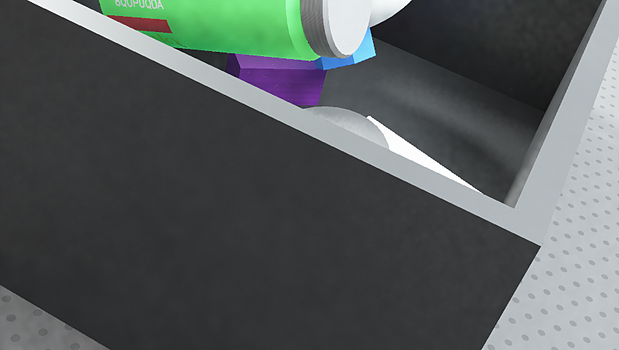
Q: Distance of pixel (163, 301) from the lens? Tell me briefly.
A: 13.2 in.
Q: Of pixel (42, 45) and pixel (64, 238), which lies nearer to the camera? Tell me briefly.
A: I'd say pixel (42, 45).
Q: Quick one: pixel (449, 205) or pixel (2, 165), which is farther out from the camera? Tell me briefly.
A: The more distant is pixel (2, 165).
Q: From the viewpoint of this shot, is pixel (42, 145) under 6 in away? (yes/no)
A: no
Q: Estimate how far from the lens pixel (520, 14) is. Tell me briefly.
A: Around 23.6 in.
Q: What is the true 3D distance from pixel (42, 45) to pixel (64, 238)? Tell me briefly.
A: 3.8 in
